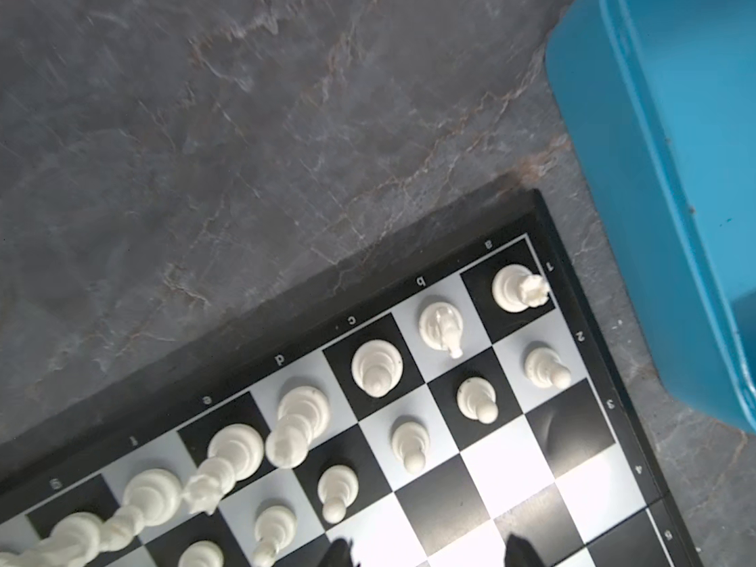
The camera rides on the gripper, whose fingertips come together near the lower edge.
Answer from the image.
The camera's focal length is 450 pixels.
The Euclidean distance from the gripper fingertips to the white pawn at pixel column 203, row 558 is 12.6 centimeters.
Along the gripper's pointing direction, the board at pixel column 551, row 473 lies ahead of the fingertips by 8.2 centimeters.
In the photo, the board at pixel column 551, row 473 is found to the right of the gripper.
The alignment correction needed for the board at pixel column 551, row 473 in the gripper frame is 5.3 centimeters to the right and 6.4 centimeters down.
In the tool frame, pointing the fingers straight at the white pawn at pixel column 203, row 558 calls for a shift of 8.7 centimeters to the left and 7.4 centimeters down.
